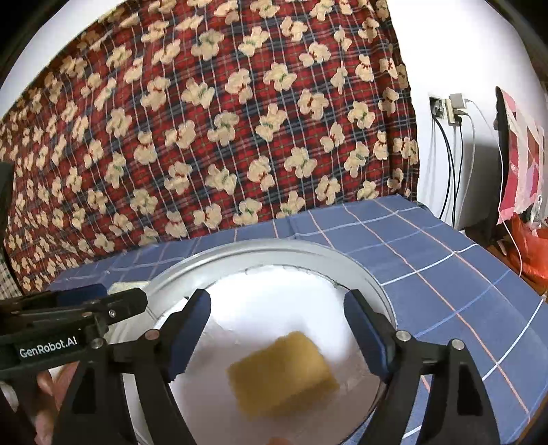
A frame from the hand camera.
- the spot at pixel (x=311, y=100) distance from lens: 397 millimetres
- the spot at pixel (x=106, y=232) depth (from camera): 439 millimetres
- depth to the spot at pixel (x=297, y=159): 460 millimetres
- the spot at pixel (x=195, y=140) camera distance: 398 millimetres
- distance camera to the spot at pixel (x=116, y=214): 424 millimetres
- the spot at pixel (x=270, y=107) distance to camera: 400 millimetres
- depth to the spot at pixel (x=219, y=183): 460 millimetres
